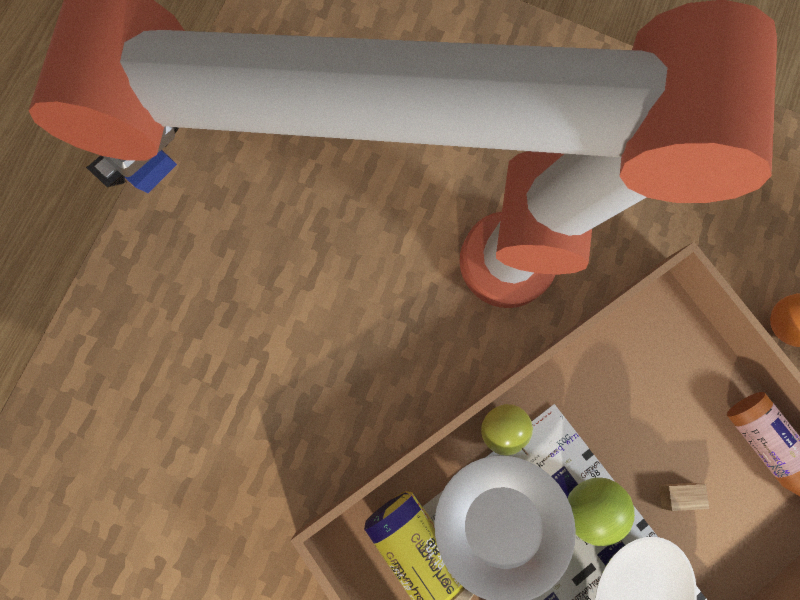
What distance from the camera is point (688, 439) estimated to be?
2.773 feet

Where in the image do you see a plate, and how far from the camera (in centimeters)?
(505, 529), 75.0 centimeters

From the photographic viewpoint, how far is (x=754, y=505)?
83.3cm

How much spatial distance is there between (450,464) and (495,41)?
0.595m

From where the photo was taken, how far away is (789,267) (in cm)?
90.9

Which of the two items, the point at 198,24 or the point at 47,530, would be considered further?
the point at 198,24

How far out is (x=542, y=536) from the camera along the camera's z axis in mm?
745

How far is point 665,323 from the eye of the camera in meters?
0.876

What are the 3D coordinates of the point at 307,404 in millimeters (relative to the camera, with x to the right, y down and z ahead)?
(-115, 130, 823)

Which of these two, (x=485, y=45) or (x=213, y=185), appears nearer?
(x=485, y=45)

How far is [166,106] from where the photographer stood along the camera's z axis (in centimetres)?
49.9

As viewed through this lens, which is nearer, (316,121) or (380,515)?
(316,121)

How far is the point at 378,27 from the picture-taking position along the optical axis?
3.091ft

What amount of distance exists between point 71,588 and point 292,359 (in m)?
0.360

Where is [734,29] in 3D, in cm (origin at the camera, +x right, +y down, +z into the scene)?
(21.4, -17.3, 42.4)

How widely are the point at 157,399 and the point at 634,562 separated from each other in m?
0.601

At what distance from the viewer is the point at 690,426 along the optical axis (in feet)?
2.785

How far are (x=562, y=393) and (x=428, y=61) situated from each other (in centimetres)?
51.7
